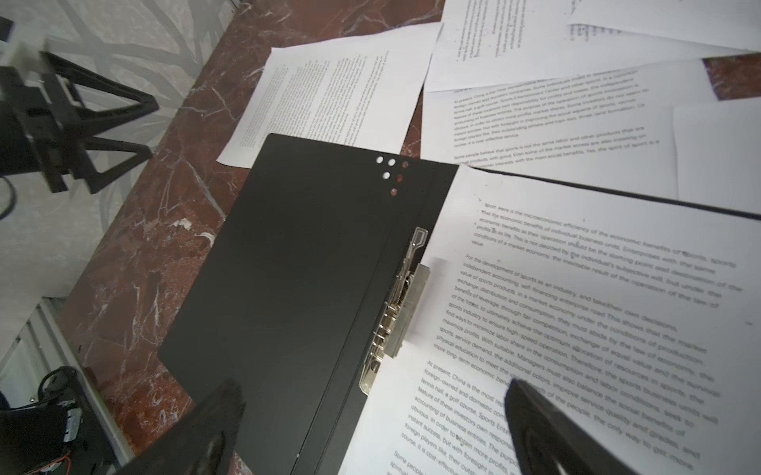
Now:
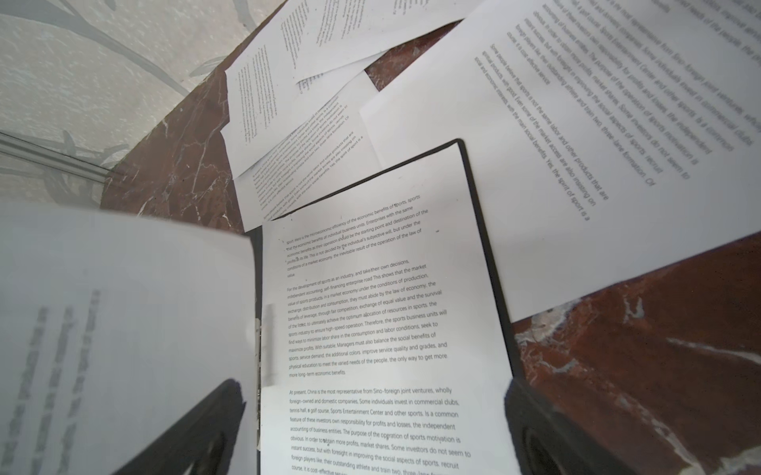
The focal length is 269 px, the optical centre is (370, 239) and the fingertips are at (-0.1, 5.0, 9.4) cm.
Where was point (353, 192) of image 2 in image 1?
[616, 202]
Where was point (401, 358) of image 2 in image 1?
[614, 426]
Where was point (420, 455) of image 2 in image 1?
out of view
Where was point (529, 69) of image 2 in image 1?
out of view
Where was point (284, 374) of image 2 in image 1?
[428, 340]
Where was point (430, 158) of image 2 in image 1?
out of view
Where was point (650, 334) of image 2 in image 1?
out of view
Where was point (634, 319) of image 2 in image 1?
out of view
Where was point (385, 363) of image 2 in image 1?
[584, 416]
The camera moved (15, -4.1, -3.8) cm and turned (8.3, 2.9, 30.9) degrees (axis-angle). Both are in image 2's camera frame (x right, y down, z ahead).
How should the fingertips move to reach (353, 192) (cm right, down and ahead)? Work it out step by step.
Match in image 1: (616, 202)
Lens distortion: small
Corrected for the turn = (616, 202) rotated by (-8.3, -2.9, -30.9) degrees = (544, 132)
Parallax in x = 544 - 353 = 191 px
Pixels from centre = 544 - 370 = 174 px
Depth = (focal length * move right - pixels from centre * move ahead) / parallax = (269 * 15 - 174 * (-3.8)) / 191 = (4035 - (-661.2)) / 191 = 4696.2 / 191 = 24.6 cm
Right of the camera ≈ -1.6 cm
Down from the camera ≈ -4.0 cm
Offset = (right, down, depth) - fingertips = (-1.6, -4.0, 24.6) - (-0.1, 5.0, 9.4) = (-1.5, -9.0, 15.2) cm
Is that point where the fingertips would close? no
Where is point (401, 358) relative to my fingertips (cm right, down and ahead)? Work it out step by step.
Match in image 1: (614, 426)
Lens distortion: small
Corrected for the turn = (614, 426) rotated by (-8.3, -2.9, -30.9) degrees = (679, 316)
Parallax in x = 679 - 401 = 278 px
Pixels from centre = 679 - 370 = 309 px
Depth = (focal length * move right - pixels from centre * move ahead) / parallax = (269 * 15 - 309 * (-3.8)) / 278 = (4035 - (-1174.2)) / 278 = 5209.2 / 278 = 18.7 cm
Right of the camera ≈ 2.2 cm
Down from the camera ≈ 7.8 cm
Offset = (right, down, depth) - fingertips = (2.2, 7.8, 18.7) - (-0.1, 5.0, 9.4) = (2.3, 2.8, 9.3) cm
Is that point where the fingertips would close? no
